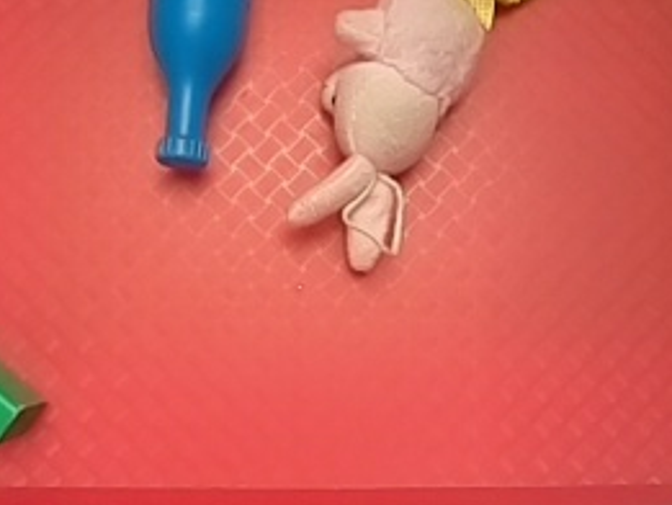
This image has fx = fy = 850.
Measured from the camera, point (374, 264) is 29.0 cm away.
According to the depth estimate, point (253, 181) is 29.3 cm from the camera.
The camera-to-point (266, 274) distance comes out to 28.8 cm.
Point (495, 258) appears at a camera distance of 29.4 cm.
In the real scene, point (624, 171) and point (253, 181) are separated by 12.7 cm, point to point.
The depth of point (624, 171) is 30.1 cm.
